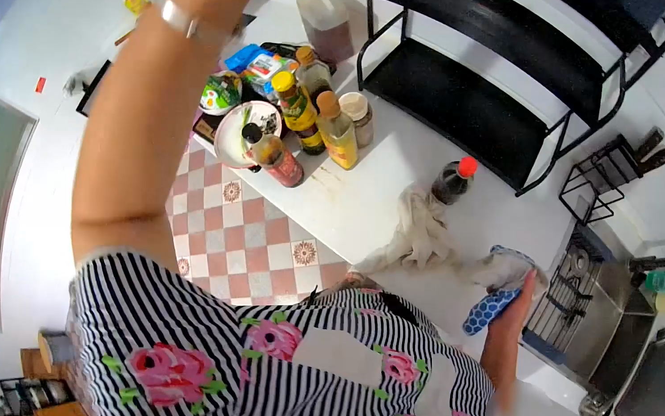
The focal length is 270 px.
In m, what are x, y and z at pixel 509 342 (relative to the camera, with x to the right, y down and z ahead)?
(0.278, 0.215, 0.329)

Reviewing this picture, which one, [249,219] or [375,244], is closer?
[375,244]

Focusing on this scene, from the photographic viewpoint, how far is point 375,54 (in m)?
0.688

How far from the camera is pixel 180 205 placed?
167.3cm

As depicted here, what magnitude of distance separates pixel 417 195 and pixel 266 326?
1.575ft

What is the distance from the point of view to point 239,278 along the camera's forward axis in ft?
4.919

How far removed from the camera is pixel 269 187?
26.75 inches

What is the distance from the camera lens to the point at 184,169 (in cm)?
173.7

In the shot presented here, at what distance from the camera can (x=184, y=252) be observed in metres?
1.595

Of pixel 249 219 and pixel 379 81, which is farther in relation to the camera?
pixel 249 219

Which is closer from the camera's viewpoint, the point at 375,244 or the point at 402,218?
the point at 402,218

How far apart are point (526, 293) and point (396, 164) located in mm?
425

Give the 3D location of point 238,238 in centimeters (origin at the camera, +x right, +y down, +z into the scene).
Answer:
(-56.0, 17.6, 154.8)

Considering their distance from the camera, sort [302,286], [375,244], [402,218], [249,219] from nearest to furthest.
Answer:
1. [402,218]
2. [375,244]
3. [302,286]
4. [249,219]

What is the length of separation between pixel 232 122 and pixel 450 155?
539 millimetres

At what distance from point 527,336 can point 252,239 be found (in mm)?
1398

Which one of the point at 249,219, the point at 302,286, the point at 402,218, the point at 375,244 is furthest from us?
the point at 249,219

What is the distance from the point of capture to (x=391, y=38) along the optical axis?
66.9cm

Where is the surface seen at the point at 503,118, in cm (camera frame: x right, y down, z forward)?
(45.2, -24.3, 59.6)

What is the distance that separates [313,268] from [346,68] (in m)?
1.033

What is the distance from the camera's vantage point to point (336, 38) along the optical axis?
2.052ft

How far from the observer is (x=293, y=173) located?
0.592m

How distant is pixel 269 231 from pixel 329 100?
1.208 metres
